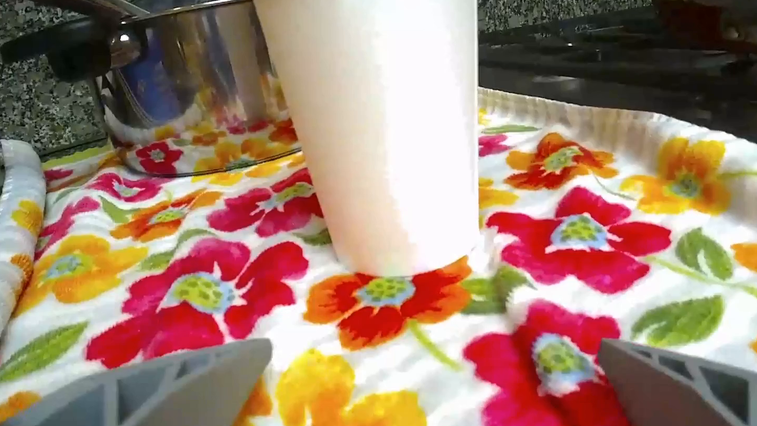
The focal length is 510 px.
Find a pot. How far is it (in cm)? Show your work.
Pixel: (184, 82)
Opposite edges: (125, 19), (172, 174)
Apparent size = √((172 - 125)² + (174 - 19)²) = 162 px
Physical size ≈ 10.1 cm
Distance = focal length · physical size / apparent size = 510 · 10.1 / 162 = 31.8 cm
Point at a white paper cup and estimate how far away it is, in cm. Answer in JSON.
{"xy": [370, 28], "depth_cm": 13.9}
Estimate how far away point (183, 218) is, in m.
0.257
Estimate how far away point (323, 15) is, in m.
0.137
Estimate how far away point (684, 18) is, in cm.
35.2
